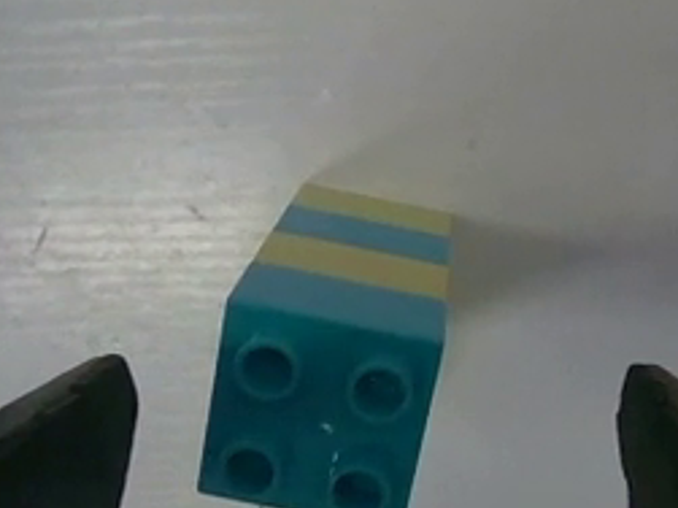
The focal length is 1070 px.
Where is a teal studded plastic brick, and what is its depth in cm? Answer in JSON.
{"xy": [339, 312], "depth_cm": 15.2}
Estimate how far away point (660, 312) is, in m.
0.223
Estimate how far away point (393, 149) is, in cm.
21.7
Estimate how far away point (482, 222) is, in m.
0.220
